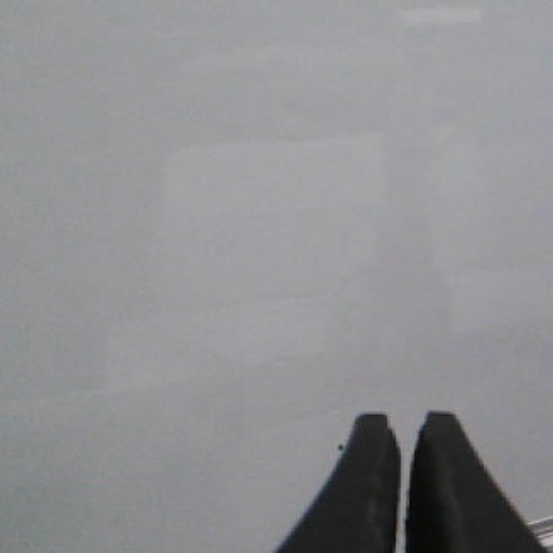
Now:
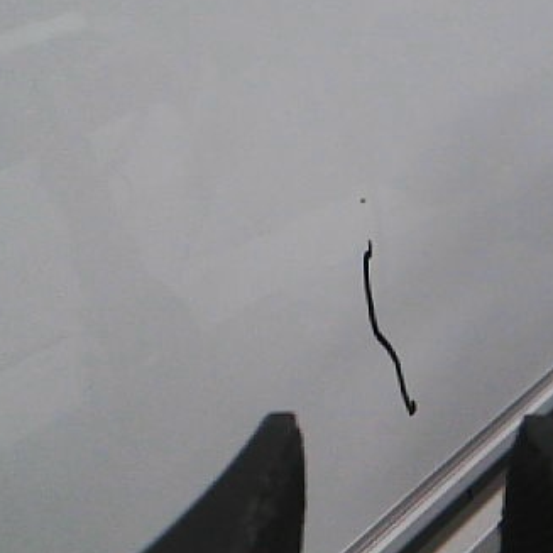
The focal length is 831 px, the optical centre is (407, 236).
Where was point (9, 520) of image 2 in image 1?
[423, 312]
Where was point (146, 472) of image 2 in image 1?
[515, 331]
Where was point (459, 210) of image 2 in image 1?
out of view
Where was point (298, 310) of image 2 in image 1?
out of view
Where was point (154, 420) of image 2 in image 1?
[540, 291]
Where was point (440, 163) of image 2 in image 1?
out of view
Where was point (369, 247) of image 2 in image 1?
out of view
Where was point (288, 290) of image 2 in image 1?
out of view
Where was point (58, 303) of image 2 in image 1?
[528, 160]
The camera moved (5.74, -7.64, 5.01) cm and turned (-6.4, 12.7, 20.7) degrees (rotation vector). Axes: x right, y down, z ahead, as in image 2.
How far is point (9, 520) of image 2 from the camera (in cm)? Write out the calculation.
In image 1: (423, 312)
Lens distortion: small
With the camera's turn undone = (423, 312) rotated by (6.4, -12.7, -20.7) degrees = (250, 244)
Shift in y = 244 - 520 = -276 px
Pixels from centre = 244 - 236 = 8 px
Depth = (focal length * move down - pixels from centre * move ahead) / shift = (831 * (-7.64) - 8 * 5.01) / (-276) = (-6348.84 - 40.08) / (-276) = -6388.92 / (-276) = 23.1 cm
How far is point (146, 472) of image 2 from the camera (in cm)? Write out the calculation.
In image 1: (515, 331)
Lens distortion: small
With the camera's turn undone = (515, 331) rotated by (6.4, -12.7, -20.7) degrees = (343, 228)
Shift in y = 228 - 472 = -244 px
Pixels from centre = 228 - 236 = -8 px
Depth = (focal length * move down - pixels from centre * move ahead) / shift = (831 * (-7.64) - (-8) * 5.01) / (-244) = (-6348.84 - (-40.08)) / (-244) = -6308.76 / (-244) = 25.9 cm
